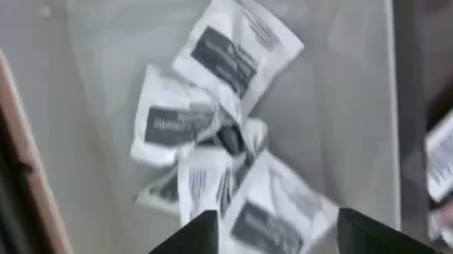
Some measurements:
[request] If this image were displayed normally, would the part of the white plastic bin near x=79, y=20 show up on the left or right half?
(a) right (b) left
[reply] (b)
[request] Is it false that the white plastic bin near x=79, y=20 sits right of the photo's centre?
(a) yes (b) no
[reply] (a)
